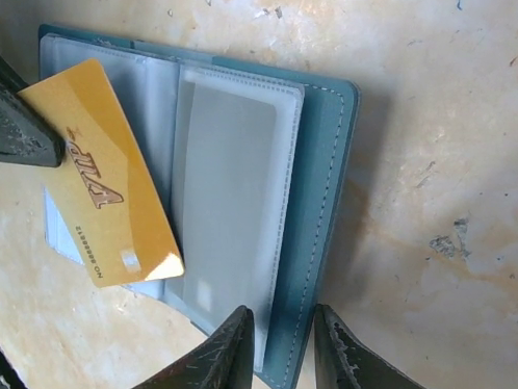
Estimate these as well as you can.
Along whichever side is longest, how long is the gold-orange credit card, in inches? 3.3 in
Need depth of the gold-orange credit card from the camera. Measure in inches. 7.0 in
